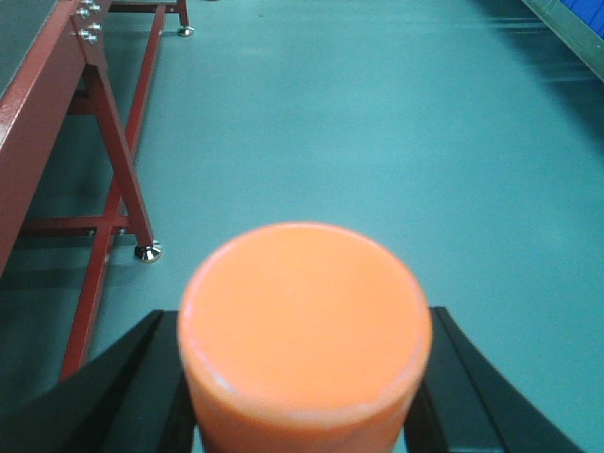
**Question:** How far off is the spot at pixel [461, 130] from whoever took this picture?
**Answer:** 1835mm or so.

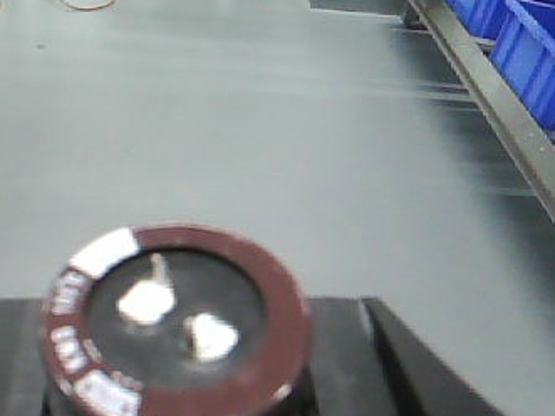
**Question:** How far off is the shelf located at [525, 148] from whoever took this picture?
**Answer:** 1710mm or so.

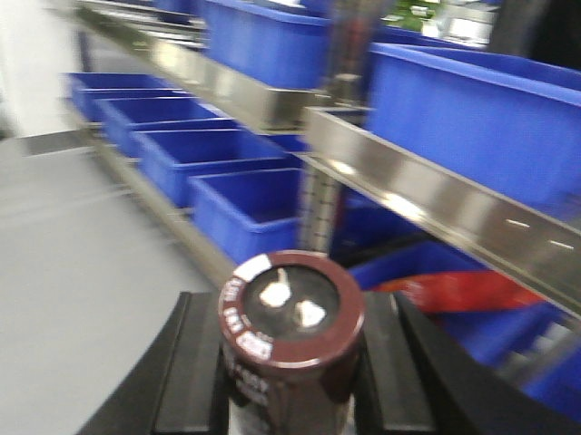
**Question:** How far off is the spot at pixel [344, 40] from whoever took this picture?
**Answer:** 889mm or so.

